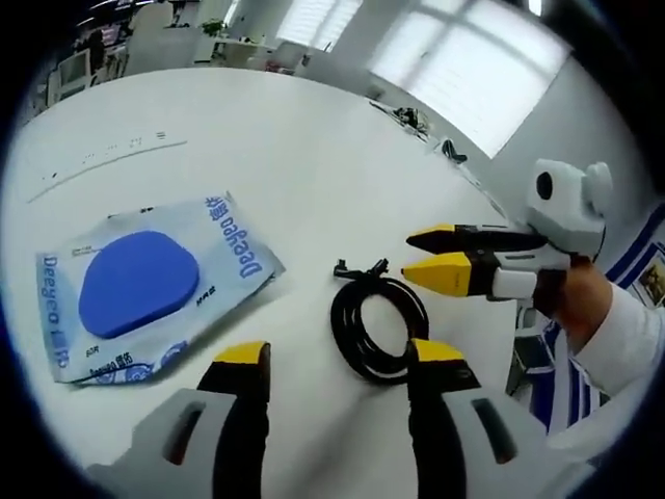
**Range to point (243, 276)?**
5.6 inches.

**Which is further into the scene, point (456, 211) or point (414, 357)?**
Point (456, 211).

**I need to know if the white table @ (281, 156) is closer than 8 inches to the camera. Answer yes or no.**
No.

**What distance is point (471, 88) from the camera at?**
52.6 inches.

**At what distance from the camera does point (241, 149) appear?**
10.4 inches.

